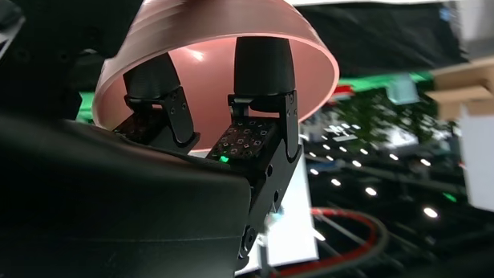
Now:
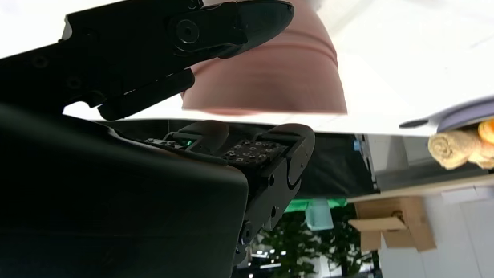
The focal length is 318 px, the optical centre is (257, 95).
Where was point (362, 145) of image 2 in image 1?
[452, 13]
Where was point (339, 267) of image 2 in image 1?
[415, 135]
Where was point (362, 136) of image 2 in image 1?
[451, 4]
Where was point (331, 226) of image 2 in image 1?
[416, 99]
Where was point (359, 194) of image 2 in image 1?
[446, 64]
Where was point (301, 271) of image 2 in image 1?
[374, 141]
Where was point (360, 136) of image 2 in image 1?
[448, 3]
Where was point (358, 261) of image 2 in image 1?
[432, 129]
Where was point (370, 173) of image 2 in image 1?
[458, 43]
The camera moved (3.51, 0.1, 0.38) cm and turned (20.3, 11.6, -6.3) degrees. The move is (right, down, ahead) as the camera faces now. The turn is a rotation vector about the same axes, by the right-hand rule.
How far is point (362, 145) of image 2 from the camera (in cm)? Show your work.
Match in image 1: (452, 13)
Lens distortion: small
Without the rotation = (452, 13) rotated by (-20.3, -11.6, 6.3) degrees = (371, 146)
Shift in x = 371 - 362 = 9 px, too small to triangulate
Depth ~ 106.6 cm
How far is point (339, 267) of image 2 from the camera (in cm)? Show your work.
Match in image 1: (415, 135)
Lens distortion: small
Without the rotation = (415, 135) rotated by (-20.3, -11.6, 6.3) degrees = (343, 267)
Shift in x = 343 - 339 = 4 px, too small to triangulate
Depth ~ 381.5 cm
